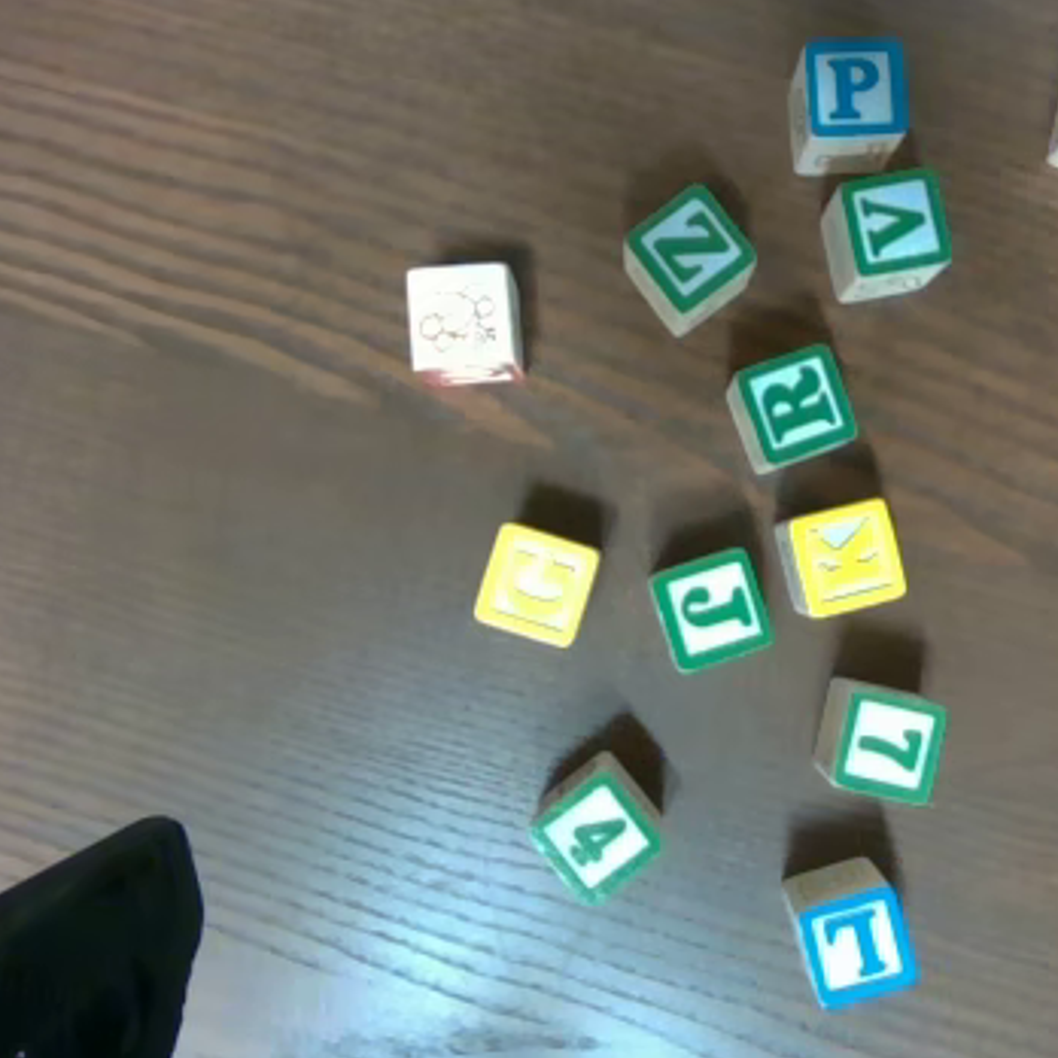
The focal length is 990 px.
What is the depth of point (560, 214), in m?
0.323
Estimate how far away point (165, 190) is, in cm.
31.9
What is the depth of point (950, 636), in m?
0.323
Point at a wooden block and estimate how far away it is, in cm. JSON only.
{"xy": [594, 828], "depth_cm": 28.8}
